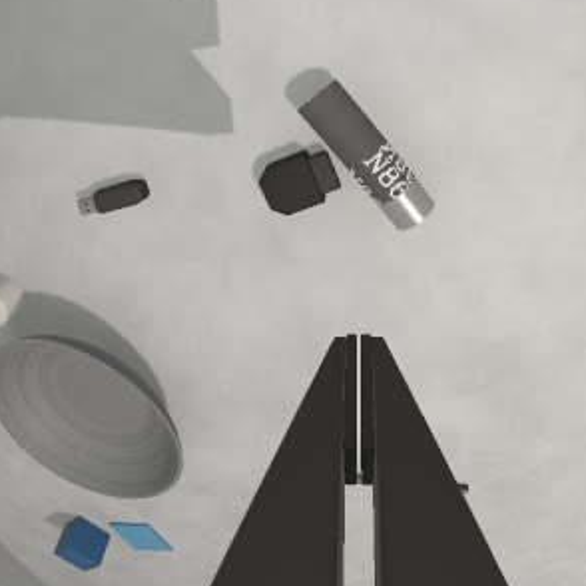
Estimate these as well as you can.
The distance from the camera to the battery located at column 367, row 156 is 7.2 inches.
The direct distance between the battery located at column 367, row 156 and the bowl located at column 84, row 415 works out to 10.9 inches.
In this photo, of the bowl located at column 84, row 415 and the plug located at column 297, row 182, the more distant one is the bowl.
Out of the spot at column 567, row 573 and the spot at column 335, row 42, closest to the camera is the spot at column 335, row 42.
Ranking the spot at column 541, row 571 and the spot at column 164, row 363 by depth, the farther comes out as the spot at column 541, row 571.
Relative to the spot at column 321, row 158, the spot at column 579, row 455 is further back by 3.5 inches.
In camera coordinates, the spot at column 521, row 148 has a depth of 7.4 inches.
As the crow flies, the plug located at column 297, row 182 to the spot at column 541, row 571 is 18.9 inches.
